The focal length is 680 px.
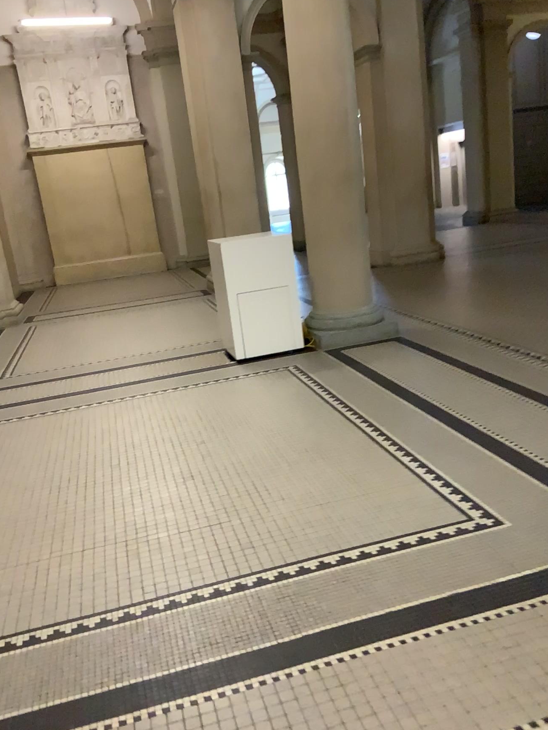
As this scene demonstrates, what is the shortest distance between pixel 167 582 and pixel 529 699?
1.30 m

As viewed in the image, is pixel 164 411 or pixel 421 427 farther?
pixel 164 411

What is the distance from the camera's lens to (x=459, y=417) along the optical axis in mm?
3763

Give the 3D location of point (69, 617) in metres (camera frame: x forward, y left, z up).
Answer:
(2.36, 0.72, -0.88)

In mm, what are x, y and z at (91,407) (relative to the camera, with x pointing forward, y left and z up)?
(4924, 1329, -314)

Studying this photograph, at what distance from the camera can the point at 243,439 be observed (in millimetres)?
3877

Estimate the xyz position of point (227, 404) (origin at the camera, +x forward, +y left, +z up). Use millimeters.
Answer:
(4558, 310, -269)

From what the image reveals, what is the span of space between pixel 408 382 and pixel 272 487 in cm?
164

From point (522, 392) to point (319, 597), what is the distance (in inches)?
89.8

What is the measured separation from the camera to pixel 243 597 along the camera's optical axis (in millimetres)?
2347

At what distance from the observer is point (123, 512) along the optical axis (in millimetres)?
3122

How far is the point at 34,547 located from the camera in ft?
9.49

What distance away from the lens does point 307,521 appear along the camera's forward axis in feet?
9.26

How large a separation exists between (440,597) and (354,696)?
513 millimetres

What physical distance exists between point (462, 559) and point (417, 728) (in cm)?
80

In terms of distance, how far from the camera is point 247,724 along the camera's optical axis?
1781 millimetres

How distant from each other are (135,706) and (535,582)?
4.29ft

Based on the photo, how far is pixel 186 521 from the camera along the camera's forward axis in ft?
9.70

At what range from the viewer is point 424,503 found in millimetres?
2851
